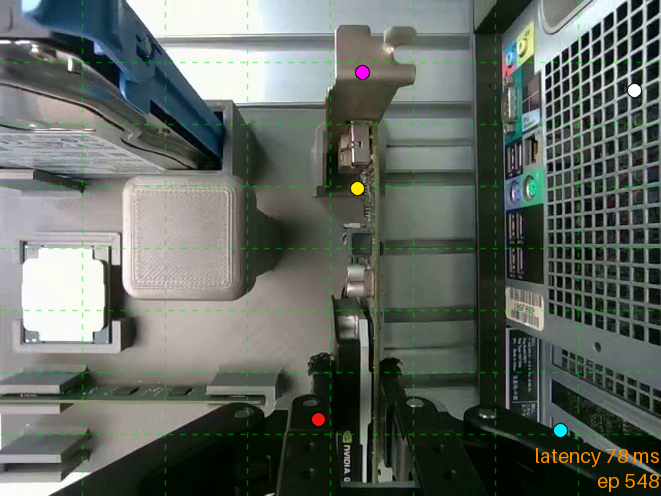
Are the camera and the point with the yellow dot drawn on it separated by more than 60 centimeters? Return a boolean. false
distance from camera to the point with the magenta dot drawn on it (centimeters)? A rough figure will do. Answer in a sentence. In this image, the depth of the point with the magenta dot drawn on it is roughly 12 centimeters.
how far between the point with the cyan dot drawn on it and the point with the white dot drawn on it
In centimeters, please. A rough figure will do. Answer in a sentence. The vector from the point with the cyan dot drawn on it to the point with the white dot drawn on it has a length of 16 centimeters.
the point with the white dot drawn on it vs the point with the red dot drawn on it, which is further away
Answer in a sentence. Of the point with the white dot drawn on it and the point with the red dot drawn on it, the one with the larger depth is the point with the white dot drawn on it.
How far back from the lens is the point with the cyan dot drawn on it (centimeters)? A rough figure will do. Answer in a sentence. The scene depth at the point with the cyan dot drawn on it is 21 centimeters.
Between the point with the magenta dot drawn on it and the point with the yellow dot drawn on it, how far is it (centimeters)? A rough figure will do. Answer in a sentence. The Euclidean distance from the point with the yellow dot drawn on it to the point with the magenta dot drawn on it measures 11 centimeters.
